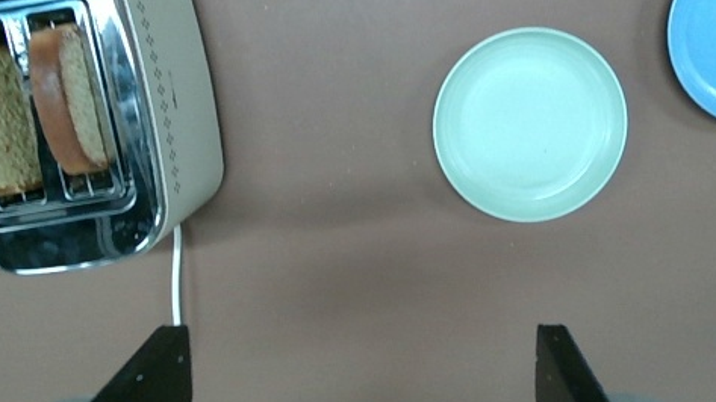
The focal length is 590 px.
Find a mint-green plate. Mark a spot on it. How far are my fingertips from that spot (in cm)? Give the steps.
Where the fingertips would meet: pixel (366, 336), depth: about 16.4 cm
Mint-green plate: pixel (530, 108), depth: about 61.3 cm
Forward = object depth - fingertip depth = 61.3 - 16.4 = 44.9 cm
Right of the fingertips: about 14.4 cm
Down from the fingertips: about -7.0 cm
Total distance = sqrt(forward^2 + right^2 + down^2) = sqrt(44.9^2 + 14.4^2 + (-7.0)^2) = 47.7 cm
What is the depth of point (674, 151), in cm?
62.8
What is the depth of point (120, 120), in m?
0.428
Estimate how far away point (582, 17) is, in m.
0.610
